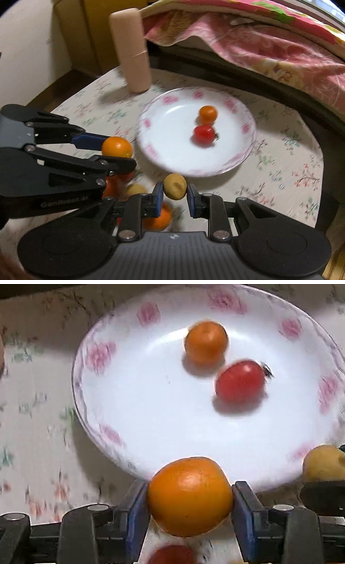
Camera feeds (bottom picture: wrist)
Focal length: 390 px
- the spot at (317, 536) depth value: 3.4 inches.
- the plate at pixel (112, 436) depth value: 9.0 inches.
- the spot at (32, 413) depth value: 10.5 inches.
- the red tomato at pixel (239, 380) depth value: 9.7 inches.
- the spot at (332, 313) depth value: 12.8 inches.
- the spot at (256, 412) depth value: 10.1 inches.
